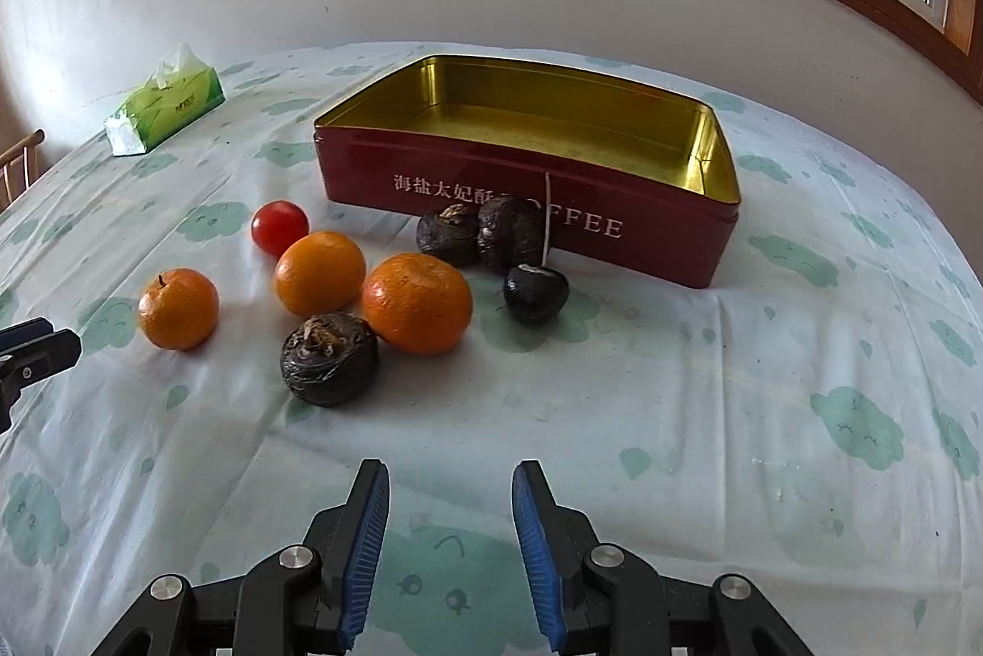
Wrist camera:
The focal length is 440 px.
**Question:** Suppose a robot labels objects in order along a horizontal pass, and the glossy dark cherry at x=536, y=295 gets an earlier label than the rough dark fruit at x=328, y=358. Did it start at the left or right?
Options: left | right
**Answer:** right

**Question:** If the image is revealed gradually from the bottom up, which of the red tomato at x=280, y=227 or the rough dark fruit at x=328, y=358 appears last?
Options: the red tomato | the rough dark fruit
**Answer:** the red tomato

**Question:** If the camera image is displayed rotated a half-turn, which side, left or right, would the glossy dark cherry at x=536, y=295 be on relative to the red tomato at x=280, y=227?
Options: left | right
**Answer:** left

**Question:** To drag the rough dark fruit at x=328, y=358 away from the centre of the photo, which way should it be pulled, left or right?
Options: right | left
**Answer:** left

